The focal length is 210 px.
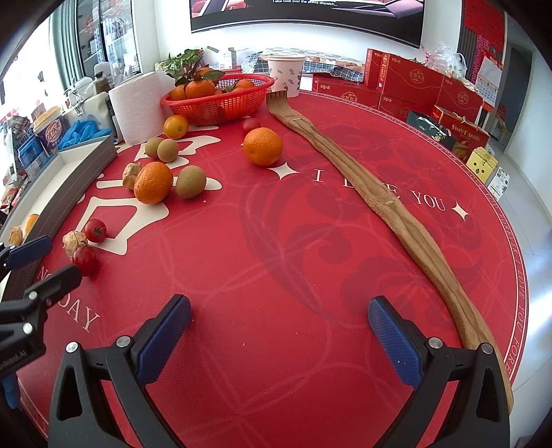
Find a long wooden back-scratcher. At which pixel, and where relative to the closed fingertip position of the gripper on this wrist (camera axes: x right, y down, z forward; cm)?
(379,203), offset (7.8, -6.1, 2.3)

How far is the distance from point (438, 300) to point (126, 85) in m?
0.40

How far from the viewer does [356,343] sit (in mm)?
99

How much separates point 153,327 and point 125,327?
5.5 cm

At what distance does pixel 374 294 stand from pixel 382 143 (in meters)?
0.21

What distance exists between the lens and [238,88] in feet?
0.84

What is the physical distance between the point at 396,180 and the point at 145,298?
23.7 cm

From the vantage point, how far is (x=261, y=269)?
0.420 ft

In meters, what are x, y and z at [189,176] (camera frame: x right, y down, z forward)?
(-0.069, -0.046, 0.151)

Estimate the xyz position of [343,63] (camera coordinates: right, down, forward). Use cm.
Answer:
(45.2, -118.2, 105.7)

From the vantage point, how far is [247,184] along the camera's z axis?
0.18 meters

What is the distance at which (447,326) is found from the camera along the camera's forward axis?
3.86 inches

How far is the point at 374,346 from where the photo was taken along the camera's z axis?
9.7cm

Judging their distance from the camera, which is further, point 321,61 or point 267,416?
point 321,61

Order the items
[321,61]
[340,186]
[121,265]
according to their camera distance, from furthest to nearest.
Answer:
[321,61] > [340,186] > [121,265]

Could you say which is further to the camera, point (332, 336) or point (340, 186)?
point (340, 186)

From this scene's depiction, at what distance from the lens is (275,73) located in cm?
29.9

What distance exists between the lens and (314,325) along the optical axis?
0.11m
